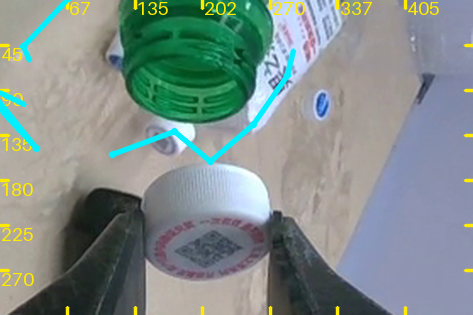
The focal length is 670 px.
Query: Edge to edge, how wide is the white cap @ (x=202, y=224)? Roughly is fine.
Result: 1 in
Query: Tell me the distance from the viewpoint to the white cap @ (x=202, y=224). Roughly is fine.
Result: 5 in
